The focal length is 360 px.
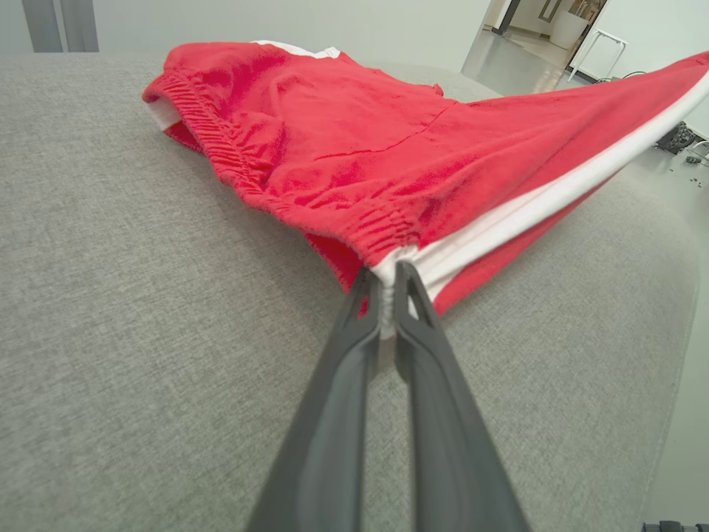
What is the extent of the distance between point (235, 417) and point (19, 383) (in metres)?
0.064

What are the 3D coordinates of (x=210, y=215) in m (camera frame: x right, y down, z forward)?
(-0.068, -0.024, 0.175)

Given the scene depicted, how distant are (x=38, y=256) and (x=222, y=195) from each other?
0.078m

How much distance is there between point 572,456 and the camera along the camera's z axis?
155 millimetres

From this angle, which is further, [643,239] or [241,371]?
[643,239]

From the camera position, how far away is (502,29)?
3564 millimetres

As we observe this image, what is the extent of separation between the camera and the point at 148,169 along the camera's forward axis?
0.186m

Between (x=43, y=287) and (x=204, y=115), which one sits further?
(x=204, y=115)

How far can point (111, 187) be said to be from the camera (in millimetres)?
171

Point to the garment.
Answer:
(360, 148)

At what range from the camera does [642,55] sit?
2733 mm

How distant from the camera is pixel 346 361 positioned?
2.78 inches

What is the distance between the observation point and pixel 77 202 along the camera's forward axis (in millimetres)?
160

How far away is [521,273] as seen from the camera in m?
0.219

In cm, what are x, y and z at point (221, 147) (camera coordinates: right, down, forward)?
(-6.4, -5.7, 17.6)

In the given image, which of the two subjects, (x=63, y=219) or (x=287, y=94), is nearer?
(x=63, y=219)

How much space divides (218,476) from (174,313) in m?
0.059

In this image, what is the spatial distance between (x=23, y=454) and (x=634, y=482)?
0.234m
